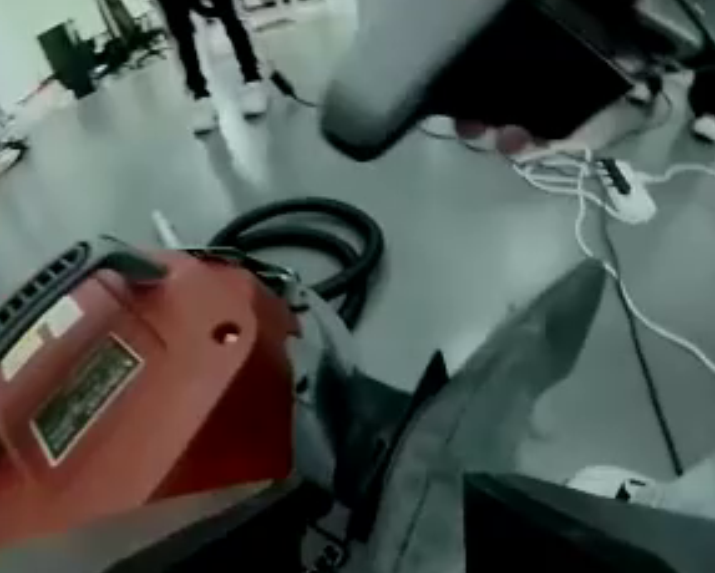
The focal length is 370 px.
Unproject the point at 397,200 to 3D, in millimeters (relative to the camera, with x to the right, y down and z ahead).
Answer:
(100, -221, 945)

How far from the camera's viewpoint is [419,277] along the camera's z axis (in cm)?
75.9

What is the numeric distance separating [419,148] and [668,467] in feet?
3.334

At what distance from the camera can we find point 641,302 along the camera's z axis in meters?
0.615

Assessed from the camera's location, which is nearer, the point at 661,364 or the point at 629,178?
the point at 661,364

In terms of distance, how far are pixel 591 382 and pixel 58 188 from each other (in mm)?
2095

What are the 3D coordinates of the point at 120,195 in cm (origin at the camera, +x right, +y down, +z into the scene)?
(-87.3, -33.5, 126.3)

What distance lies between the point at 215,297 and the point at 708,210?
1.152 meters

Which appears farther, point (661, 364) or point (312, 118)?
point (312, 118)

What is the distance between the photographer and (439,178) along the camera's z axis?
0.984 meters

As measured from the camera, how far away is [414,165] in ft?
3.422

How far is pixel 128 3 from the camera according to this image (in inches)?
172.14

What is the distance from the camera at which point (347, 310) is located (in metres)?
0.698

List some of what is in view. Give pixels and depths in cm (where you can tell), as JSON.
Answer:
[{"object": "vacuum", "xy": [128, 382], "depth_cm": 15.4}, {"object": "trouser leg", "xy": [449, 412]}]

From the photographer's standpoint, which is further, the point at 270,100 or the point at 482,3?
the point at 270,100

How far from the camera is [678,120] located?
1062 millimetres

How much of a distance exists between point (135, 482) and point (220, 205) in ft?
3.437

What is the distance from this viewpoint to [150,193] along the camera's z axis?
1.222 metres
